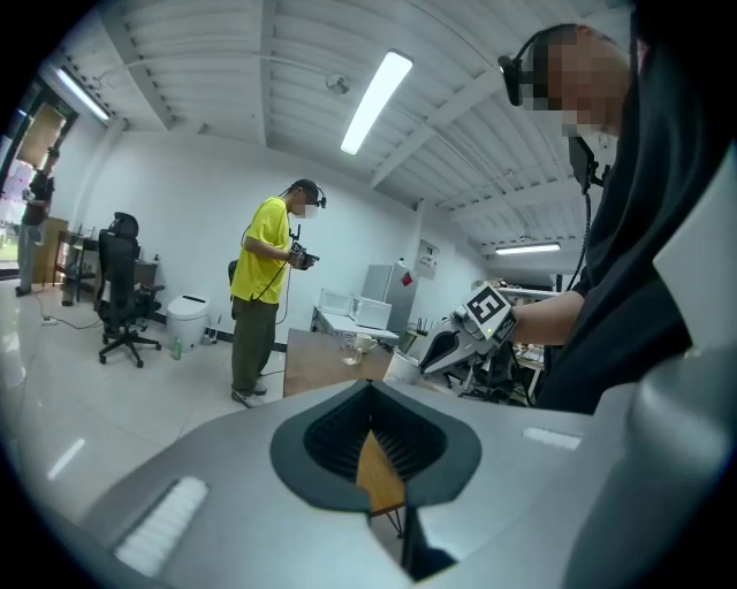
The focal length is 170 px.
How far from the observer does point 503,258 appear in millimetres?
3501

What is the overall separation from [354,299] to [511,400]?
2669mm

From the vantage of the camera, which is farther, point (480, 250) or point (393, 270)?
point (480, 250)

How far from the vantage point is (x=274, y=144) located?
1864mm

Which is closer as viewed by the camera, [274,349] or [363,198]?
[274,349]

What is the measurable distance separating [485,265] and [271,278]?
4.523 metres

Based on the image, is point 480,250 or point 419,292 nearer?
point 419,292

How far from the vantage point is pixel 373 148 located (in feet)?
6.233

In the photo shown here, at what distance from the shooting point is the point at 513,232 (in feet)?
8.816

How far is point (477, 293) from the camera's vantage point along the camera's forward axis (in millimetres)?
277

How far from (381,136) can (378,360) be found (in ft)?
7.813

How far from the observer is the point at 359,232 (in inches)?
98.03

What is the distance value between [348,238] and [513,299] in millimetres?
3581

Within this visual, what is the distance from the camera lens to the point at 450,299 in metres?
3.172

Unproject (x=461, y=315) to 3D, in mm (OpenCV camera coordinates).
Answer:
(169, 41, 287)

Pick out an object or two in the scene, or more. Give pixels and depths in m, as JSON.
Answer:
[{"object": "yellow shirt", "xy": [263, 277], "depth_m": 0.967}]

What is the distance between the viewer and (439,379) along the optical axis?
2541 millimetres

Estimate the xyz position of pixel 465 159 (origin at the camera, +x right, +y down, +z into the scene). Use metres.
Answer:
(0.997, -1.352, 1.353)
